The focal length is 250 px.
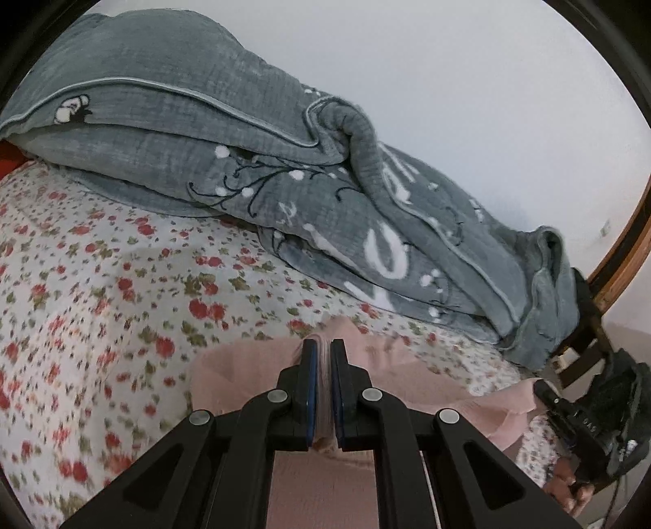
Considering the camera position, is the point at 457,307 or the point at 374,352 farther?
the point at 457,307

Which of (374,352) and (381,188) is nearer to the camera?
(374,352)

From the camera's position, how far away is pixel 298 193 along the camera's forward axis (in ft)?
0.958

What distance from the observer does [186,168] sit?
0.248 m

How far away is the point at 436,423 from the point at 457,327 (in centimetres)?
46.0

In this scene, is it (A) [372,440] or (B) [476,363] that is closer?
(A) [372,440]

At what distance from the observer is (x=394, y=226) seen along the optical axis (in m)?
0.361

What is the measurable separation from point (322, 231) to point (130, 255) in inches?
9.69

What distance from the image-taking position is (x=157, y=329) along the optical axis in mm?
201

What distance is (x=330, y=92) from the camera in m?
0.459

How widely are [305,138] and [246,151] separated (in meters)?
0.090

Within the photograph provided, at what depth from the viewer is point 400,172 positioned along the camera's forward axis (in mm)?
433

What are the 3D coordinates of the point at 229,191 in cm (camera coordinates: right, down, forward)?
(-11.4, -11.4, 28.1)

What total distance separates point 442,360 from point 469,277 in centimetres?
15.5

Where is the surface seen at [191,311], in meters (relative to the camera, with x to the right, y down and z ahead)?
(-0.138, 0.030, 0.238)

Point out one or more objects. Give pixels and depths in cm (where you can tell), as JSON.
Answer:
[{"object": "floral bedsheet", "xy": [102, 285]}, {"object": "rumpled grey quilt", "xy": [285, 175], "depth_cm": 28.8}, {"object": "small pink knit garment", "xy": [244, 366], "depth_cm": 20.0}, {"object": "dark bag", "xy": [627, 390]}]

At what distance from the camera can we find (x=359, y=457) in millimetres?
176

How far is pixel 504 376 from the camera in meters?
0.456
